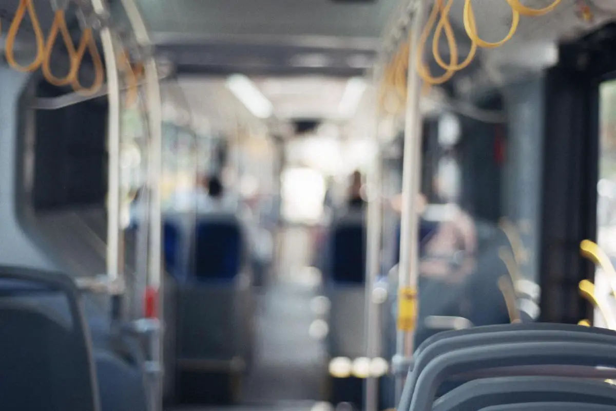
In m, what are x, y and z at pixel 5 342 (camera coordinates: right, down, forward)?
(-0.85, 0.38, 1.96)

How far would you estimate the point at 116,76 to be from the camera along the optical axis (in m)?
2.78

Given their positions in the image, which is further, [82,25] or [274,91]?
[274,91]

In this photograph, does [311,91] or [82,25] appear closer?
[82,25]

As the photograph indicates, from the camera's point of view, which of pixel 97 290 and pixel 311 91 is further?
pixel 311 91

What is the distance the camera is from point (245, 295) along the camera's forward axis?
5.89 meters

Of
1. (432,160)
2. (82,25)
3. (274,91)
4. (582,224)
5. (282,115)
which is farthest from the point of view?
(282,115)

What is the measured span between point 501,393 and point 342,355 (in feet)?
13.7

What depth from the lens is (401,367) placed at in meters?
2.55

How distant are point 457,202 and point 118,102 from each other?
11.8 feet

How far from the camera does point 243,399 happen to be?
5.83 m

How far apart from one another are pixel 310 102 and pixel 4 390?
829 centimetres

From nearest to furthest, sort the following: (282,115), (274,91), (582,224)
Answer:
(582,224) → (274,91) → (282,115)

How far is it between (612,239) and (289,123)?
9.89 meters

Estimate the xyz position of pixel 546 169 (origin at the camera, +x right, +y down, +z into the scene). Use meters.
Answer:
(1.27, -0.19, 3.74)

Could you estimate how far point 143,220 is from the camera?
3680 millimetres

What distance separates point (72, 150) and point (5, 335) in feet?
8.92

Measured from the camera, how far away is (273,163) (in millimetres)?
13609

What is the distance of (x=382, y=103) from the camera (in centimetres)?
397

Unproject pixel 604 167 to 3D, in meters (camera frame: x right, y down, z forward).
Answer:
(1.45, -0.18, 3.42)

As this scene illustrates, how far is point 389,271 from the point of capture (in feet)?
17.9

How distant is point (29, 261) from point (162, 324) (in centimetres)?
141

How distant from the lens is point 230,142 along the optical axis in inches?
462
